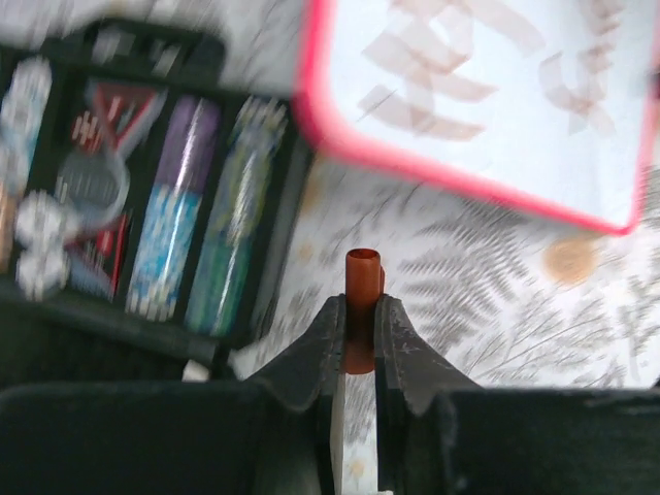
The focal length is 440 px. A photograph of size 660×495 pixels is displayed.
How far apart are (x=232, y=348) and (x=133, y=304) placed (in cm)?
8.5

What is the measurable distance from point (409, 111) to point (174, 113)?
0.787 ft

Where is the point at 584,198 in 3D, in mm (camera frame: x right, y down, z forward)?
(162, -31, 267)

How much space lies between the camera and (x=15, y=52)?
0.405 meters

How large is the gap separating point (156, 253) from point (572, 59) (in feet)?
1.041

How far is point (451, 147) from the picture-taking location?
0.638ft

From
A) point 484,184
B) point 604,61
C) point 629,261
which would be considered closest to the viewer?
point 484,184

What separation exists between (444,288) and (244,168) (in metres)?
0.189

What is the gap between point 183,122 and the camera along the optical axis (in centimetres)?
35.3

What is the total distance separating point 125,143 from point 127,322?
14.6 centimetres

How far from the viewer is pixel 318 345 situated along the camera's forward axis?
0.096 metres

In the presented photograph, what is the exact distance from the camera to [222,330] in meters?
0.350

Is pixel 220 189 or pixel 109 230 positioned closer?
pixel 220 189

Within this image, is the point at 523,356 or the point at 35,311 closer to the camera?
the point at 523,356

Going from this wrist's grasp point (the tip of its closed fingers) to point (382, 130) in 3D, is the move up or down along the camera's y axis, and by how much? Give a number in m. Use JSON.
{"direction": "up", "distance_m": 0.066}

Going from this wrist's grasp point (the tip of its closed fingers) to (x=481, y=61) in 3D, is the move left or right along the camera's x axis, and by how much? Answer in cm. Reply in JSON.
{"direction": "right", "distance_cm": 5.8}

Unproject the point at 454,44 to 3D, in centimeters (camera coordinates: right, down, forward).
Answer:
(5.5, -8.9, 19.0)

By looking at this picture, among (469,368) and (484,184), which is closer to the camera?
(484,184)

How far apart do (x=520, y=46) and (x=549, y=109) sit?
0.041 meters

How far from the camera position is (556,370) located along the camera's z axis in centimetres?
34.9

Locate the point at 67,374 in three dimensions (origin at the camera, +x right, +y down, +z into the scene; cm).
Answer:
(-20.4, 10.0, 36.4)

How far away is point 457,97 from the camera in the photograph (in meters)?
0.194

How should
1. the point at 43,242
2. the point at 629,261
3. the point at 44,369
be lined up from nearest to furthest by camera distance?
1. the point at 629,261
2. the point at 44,369
3. the point at 43,242

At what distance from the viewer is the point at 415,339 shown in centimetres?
9.8

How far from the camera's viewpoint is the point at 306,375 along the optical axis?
0.080 metres

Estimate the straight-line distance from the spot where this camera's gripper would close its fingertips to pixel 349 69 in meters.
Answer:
0.086

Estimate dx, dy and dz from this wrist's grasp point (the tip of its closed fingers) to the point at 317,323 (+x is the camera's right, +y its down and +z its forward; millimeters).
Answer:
(-16, -1, -37)
